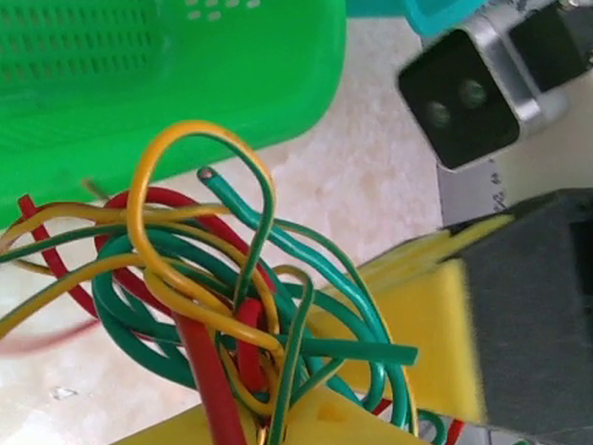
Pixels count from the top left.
Query: I'd like the distance from the camera to the point at (322, 149).
(a) 12 inches (b) 24 inches (c) 9 inches (d) 17 inches
Result: d
Query: I'd like the distance from the camera to the point at (180, 18).
(a) 11 inches (b) 6 inches
Result: a
Query: I'd like the distance from the camera to the point at (330, 189).
(a) 17 inches (b) 59 inches (c) 108 inches (d) 32 inches
Result: a
Query: I'd like the distance from the camera to the point at (390, 103).
(a) 37 inches (b) 21 inches (c) 63 inches
Result: b
Query: I'd like the distance from the camera to the point at (411, 7).
(a) 5 inches (b) 8 inches (c) 21 inches (d) 13 inches
Result: d
Query: I'd like the distance from the camera to the point at (51, 104).
(a) 20 inches (b) 89 inches (c) 42 inches (d) 9 inches
Result: d
Query: Camera-to-point at (213, 154) range?
(a) 27 inches (b) 14 inches (c) 8 inches (d) 4 inches
Result: c
Query: Using depth, how far is the point at (180, 18) from the point at (322, 149)?
(a) 4 inches (b) 7 inches
Result: b
